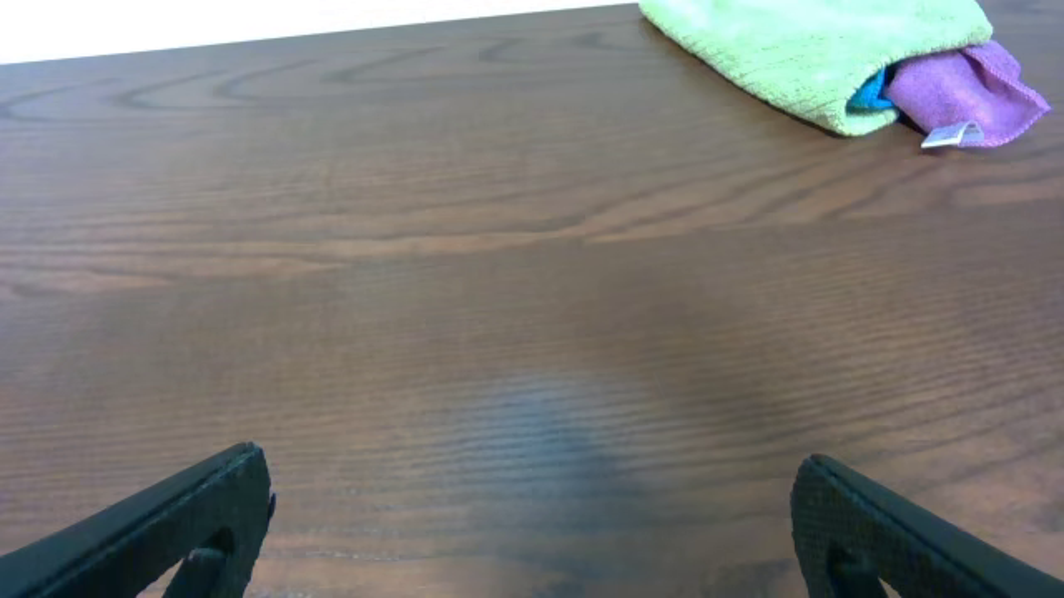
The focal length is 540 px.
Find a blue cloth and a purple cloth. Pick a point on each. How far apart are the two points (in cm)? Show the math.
Blue cloth: at (870, 100), depth ~ 35.9 cm
Purple cloth: at (955, 85), depth ~ 34.1 cm
Offset in the image plane ~ 4.3 cm
Depth offset = 35.9 - 34.1 = 1.8 cm
Distance = sqrt(offset in the image plane**2 + depth offset**2) = sqrt(4.3**2 + 1.8**2) = 4.7 cm
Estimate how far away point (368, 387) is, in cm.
25.7
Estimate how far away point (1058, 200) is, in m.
0.313
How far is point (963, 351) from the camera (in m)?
0.250
